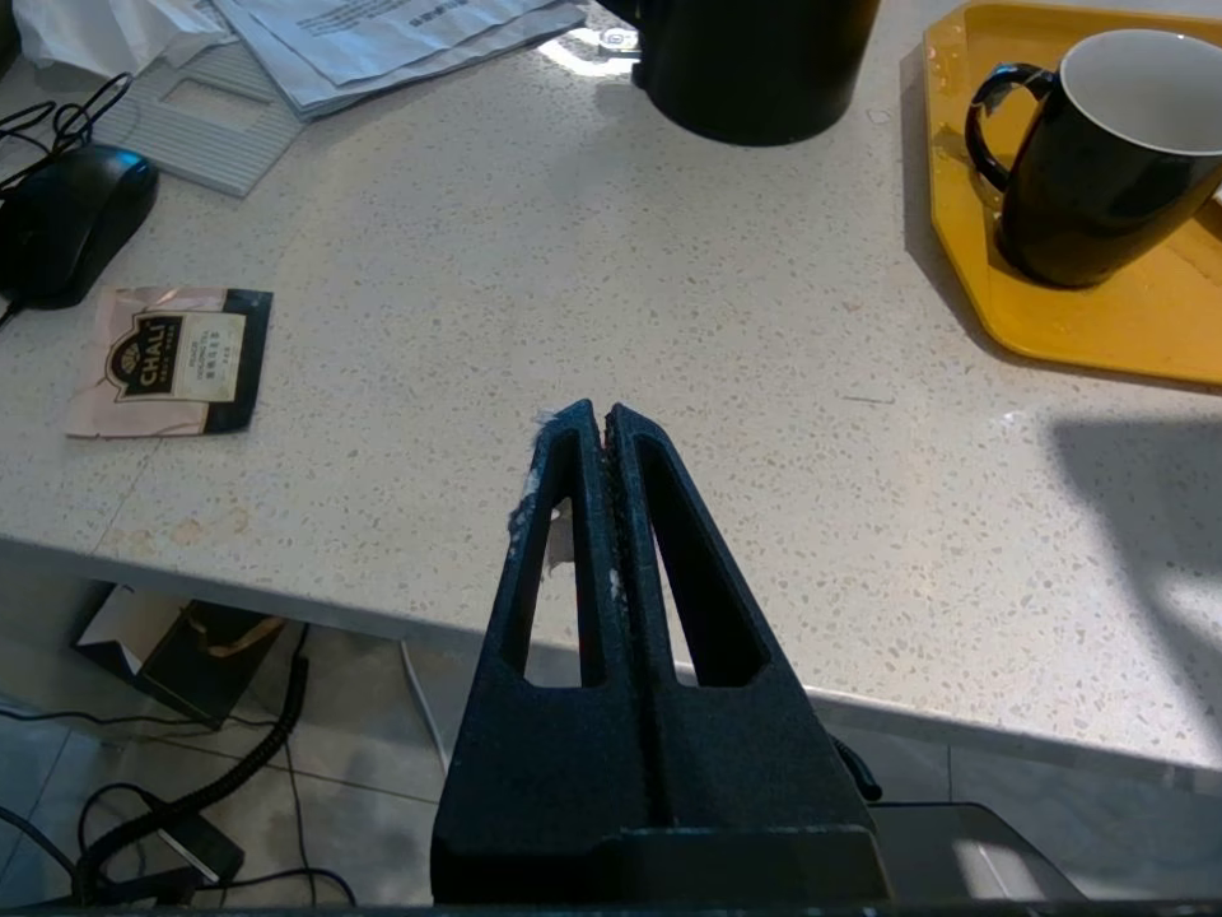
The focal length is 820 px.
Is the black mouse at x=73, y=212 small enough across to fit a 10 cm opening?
yes
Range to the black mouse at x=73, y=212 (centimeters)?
45.2 cm from the camera.
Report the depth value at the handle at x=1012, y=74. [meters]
About 0.404 m from the camera.
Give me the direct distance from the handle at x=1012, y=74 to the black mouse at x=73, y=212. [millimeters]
499 mm or so.
